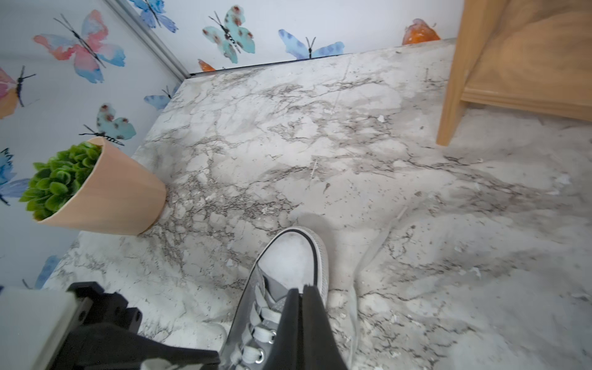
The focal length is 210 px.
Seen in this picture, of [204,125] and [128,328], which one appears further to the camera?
[204,125]

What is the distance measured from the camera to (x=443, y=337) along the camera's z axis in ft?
0.56

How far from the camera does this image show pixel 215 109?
1.569ft

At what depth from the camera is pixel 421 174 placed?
0.24 metres

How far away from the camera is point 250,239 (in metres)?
0.29

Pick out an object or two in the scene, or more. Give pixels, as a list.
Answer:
- trailing lace (373, 252)

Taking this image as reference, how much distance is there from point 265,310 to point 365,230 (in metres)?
0.13

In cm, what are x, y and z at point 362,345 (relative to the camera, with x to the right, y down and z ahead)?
(5.9, 13.8, 19.0)

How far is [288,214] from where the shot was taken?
0.28 metres

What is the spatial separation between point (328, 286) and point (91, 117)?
2.211 feet

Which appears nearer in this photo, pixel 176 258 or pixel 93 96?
pixel 176 258

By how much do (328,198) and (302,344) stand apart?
0.21m

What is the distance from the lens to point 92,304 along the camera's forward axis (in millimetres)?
149

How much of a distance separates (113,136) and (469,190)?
0.77m

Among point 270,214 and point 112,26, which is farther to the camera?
point 112,26

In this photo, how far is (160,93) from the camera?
2.087ft

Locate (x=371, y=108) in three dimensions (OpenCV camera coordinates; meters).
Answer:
(0.110, -0.104, 0.308)

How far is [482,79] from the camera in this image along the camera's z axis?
0.576ft
